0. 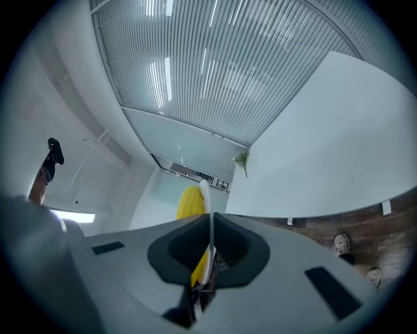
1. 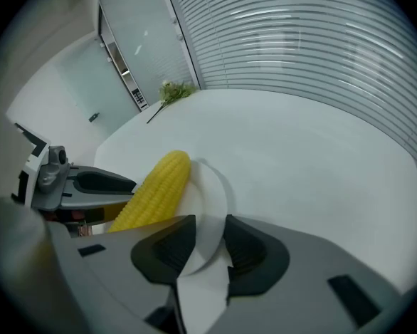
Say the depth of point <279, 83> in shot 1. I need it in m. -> 0.28 m
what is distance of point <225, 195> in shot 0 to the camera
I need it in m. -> 2.79 m
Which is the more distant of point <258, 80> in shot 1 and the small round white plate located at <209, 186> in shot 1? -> point <258, 80> in shot 1
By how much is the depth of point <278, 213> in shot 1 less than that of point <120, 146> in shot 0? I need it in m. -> 2.16 m
